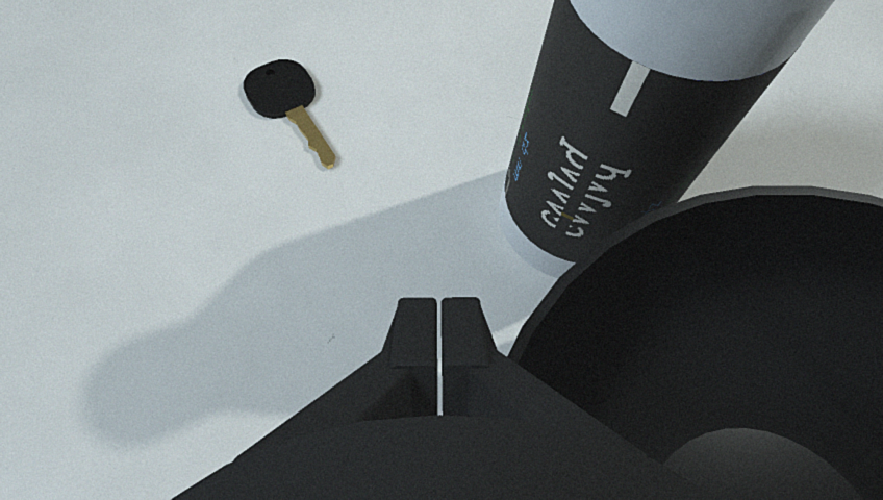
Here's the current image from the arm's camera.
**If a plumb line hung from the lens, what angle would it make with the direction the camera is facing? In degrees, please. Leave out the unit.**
27

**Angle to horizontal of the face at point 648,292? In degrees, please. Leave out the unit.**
54

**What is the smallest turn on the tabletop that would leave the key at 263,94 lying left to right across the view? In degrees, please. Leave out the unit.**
58

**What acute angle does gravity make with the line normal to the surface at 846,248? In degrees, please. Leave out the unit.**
67

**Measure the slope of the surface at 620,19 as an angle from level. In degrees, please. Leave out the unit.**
90

